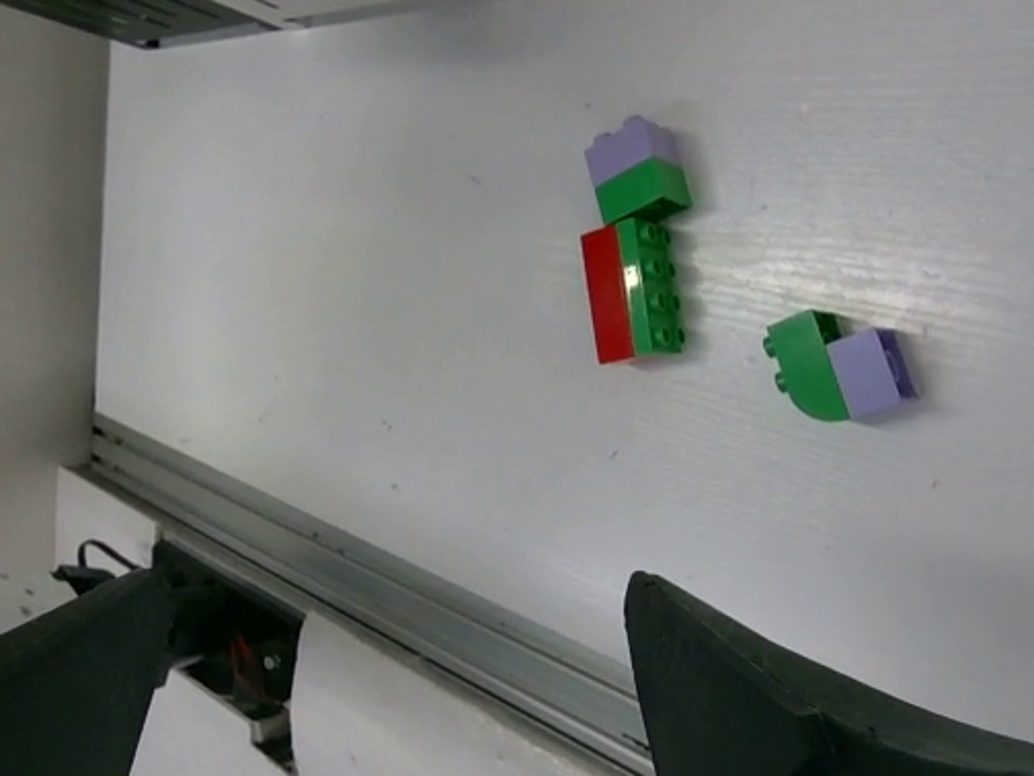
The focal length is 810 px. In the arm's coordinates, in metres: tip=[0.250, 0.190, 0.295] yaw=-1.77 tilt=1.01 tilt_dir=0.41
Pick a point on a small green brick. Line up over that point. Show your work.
Small green brick: pixel (649, 194)
Going straight down, the gripper lands at: (837, 485)
Error right in the picture ~ -0.075 m
Error up in the picture ~ 0.130 m
Picture right, in the arm's axes = (cos(yaw), sin(yaw)) = (cos(-1.77), sin(-1.77)) = (-0.198, -0.980)
Picture up, in the arm's axes = (-sin(yaw), cos(yaw)) = (0.980, -0.198)
Move = error right * picture right + error up * picture up = -0.075 * (-0.198, -0.980) + 0.130 * (0.980, -0.198) = (0.142, 0.048) m
Target = tip + move = (0.250, 0.190) + (0.142, 0.048) = (0.392, 0.238) m
Distance to move = sqrt(0.142**2 + 0.048**2) = 0.150 m
Already lined up (within 0.02 m)? 0.150 >= 0.02, so no
